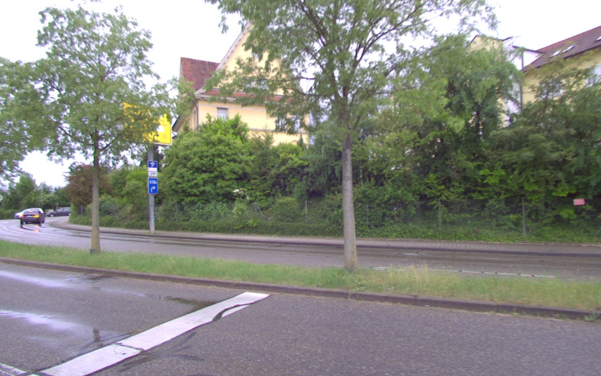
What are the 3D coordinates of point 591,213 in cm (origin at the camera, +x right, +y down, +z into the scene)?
(1029, 90, 1398)

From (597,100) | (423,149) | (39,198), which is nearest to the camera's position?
(597,100)

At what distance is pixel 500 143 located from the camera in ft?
51.1

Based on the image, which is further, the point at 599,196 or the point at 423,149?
the point at 423,149

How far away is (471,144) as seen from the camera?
16.4 meters

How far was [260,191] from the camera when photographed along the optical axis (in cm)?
2208

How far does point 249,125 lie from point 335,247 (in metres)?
20.9

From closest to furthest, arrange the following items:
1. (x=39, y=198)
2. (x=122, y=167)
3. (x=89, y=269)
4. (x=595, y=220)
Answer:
(x=89, y=269)
(x=122, y=167)
(x=595, y=220)
(x=39, y=198)

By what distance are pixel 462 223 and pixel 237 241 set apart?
35.1ft

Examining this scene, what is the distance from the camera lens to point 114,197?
35.8 meters

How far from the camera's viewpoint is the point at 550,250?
1424cm

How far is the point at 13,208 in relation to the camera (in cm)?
7021

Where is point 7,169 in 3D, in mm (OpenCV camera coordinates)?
(-12381, -740, 15908)

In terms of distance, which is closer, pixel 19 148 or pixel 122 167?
pixel 122 167

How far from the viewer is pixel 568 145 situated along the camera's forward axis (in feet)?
47.7

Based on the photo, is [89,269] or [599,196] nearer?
[89,269]

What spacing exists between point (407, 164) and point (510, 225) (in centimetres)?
457

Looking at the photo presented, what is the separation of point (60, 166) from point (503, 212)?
15544 millimetres

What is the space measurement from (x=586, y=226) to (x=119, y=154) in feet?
54.4

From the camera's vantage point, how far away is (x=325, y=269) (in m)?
10.2

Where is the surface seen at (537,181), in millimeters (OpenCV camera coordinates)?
(9178, -230, 15291)

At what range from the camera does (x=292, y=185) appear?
2132 centimetres

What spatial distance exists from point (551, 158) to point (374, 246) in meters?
7.10
